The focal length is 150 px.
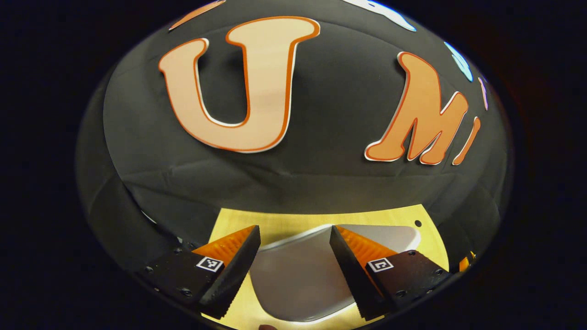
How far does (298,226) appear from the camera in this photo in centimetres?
60.3

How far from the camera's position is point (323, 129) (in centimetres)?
27.2

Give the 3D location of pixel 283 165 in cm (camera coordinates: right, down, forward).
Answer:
(-2.6, -1.5, 35.4)

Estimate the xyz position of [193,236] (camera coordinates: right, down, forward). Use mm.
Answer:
(-623, 465, 665)

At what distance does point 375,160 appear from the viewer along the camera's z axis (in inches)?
12.96

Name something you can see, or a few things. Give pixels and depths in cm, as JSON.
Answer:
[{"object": "pale wooden desktop", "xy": [284, 224], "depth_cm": 60.6}]

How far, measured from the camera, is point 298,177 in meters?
0.393

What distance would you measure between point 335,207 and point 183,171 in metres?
0.573

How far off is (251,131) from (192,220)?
65.6cm

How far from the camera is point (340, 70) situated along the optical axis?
0.181m

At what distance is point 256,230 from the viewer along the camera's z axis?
0.142m

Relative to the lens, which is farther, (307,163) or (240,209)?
(240,209)

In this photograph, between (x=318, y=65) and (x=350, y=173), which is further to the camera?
(x=350, y=173)

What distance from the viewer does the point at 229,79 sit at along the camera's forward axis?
0.191m

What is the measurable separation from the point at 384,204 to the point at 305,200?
418 millimetres

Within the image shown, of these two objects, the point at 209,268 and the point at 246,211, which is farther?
the point at 246,211

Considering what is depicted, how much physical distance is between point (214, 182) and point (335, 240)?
0.419 meters

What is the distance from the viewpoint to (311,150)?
0.315m
